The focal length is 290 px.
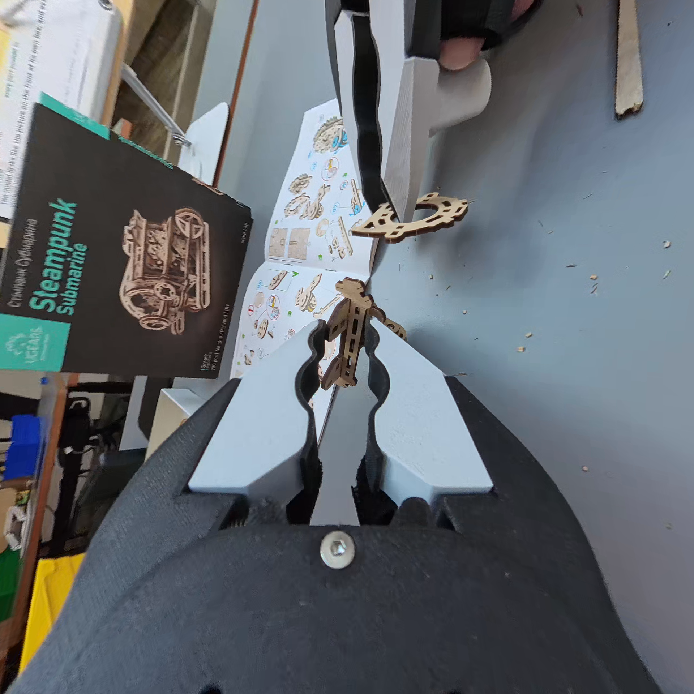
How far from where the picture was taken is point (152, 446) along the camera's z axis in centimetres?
35.9

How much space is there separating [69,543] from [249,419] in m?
2.809

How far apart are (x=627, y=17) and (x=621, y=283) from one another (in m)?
0.121

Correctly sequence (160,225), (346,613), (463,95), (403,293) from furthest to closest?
(160,225) → (403,293) → (463,95) → (346,613)

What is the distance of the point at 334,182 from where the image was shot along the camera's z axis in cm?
24.3

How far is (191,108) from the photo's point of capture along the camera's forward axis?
2966mm

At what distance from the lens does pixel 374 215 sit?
0.160 m

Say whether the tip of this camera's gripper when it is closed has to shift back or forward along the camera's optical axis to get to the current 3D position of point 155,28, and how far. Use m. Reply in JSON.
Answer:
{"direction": "forward", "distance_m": 3.755}

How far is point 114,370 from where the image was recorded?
26.0 centimetres

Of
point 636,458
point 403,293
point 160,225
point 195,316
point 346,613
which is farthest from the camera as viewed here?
point 195,316

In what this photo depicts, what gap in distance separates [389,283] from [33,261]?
25.6 centimetres

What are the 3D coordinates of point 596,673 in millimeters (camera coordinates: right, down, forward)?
(33, 43, 38)

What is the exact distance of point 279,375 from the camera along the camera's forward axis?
96mm

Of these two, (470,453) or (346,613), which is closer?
(346,613)

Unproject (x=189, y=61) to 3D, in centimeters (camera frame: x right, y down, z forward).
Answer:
(-172.0, -311.5, 318.2)

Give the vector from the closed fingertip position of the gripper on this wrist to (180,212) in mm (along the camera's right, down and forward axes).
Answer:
(-156, -112, 120)

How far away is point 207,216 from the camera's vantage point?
0.292 meters

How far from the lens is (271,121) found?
0.332m

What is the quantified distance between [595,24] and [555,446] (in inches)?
7.97

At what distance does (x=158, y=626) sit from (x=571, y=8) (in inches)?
10.92

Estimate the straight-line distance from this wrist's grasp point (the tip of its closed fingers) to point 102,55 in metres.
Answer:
0.402

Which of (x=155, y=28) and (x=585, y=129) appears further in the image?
(x=155, y=28)

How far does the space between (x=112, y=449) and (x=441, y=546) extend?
2.844m

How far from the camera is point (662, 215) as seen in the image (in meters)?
0.117

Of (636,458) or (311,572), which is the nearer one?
(311,572)

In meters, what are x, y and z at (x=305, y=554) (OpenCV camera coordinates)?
(-0.007, 0.035, 0.050)

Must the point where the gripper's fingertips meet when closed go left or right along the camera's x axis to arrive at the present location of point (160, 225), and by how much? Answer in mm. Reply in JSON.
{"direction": "left", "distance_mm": 168}
